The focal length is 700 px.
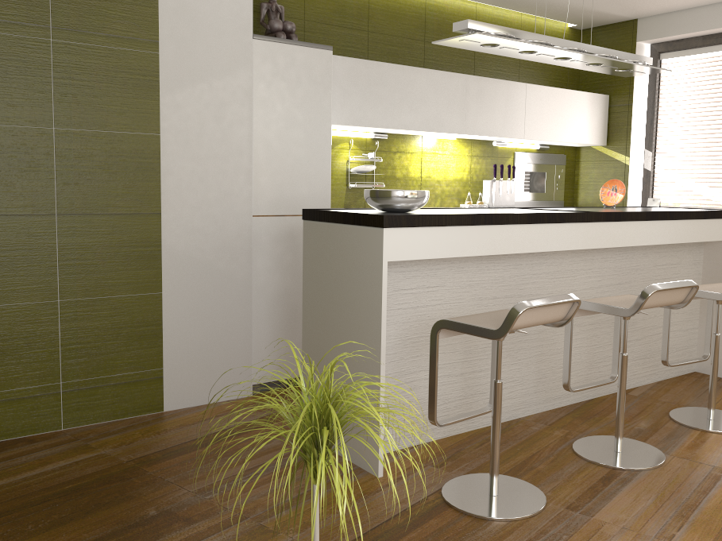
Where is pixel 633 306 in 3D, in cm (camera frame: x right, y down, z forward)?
(118, 15, 303)

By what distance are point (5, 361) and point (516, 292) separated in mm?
2566

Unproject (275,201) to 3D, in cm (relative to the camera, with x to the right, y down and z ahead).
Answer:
(-50, -41, 413)

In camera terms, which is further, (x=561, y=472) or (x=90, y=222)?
(x=90, y=222)

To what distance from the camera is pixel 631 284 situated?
434 cm

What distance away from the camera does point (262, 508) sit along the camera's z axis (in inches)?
109

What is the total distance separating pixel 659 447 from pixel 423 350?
4.14 ft

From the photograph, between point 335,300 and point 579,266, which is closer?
point 335,300

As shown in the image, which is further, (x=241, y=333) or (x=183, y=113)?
(x=241, y=333)

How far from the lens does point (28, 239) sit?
3.38 meters

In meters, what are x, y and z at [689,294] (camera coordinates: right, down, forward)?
(1.51, 0.11, 3.23)

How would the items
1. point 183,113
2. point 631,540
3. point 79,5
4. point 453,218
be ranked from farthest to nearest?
1. point 183,113
2. point 79,5
3. point 453,218
4. point 631,540

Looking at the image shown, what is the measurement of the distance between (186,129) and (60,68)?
672 mm

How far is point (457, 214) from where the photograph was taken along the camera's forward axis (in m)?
3.16

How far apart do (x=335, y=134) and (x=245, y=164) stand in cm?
102

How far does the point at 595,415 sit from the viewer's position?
3.93 metres

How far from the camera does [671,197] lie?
5867 millimetres

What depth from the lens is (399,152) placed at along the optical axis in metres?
5.21

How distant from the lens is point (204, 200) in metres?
3.88

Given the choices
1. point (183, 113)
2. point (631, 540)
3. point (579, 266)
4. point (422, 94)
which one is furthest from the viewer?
point (422, 94)

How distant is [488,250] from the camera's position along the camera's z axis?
10.8 ft

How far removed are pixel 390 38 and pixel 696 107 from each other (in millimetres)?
2593

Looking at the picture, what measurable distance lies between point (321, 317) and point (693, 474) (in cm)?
182
